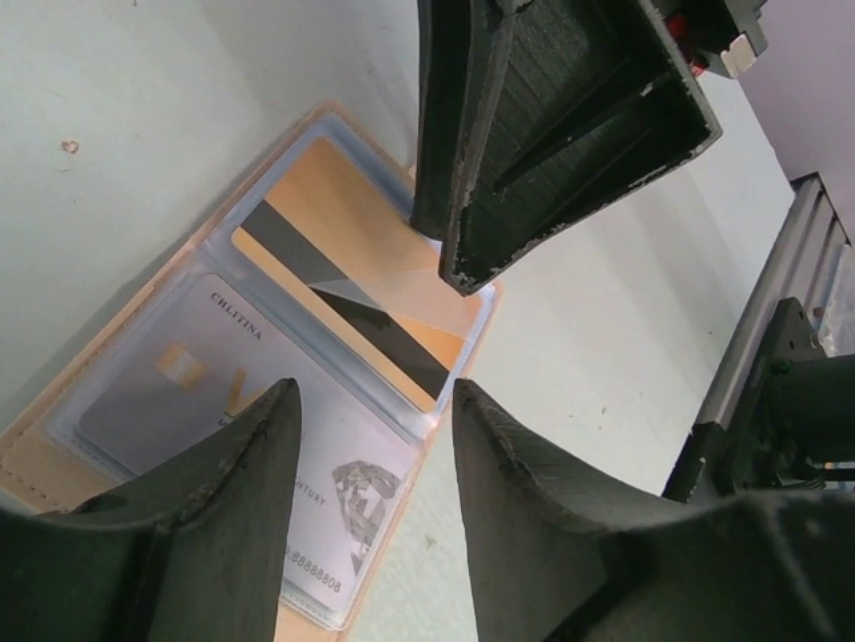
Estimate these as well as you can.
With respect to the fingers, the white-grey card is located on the left.
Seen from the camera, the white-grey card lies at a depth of sixteen centimetres.
